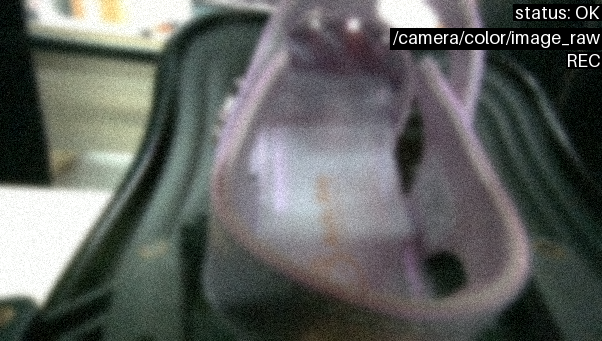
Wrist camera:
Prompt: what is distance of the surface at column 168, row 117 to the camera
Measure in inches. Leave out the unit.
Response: 6.6

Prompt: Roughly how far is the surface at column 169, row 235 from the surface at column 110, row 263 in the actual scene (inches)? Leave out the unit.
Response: 0.9

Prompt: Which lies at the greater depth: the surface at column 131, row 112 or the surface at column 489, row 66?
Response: surface at column 131, row 112

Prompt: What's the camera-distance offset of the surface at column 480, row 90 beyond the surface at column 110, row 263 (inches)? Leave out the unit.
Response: 4.5

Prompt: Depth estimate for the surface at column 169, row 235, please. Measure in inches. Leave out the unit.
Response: 5.2

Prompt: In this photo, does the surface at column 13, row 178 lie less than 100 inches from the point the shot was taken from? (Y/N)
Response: Y

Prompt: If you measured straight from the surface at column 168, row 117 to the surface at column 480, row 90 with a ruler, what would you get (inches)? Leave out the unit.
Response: 8.8

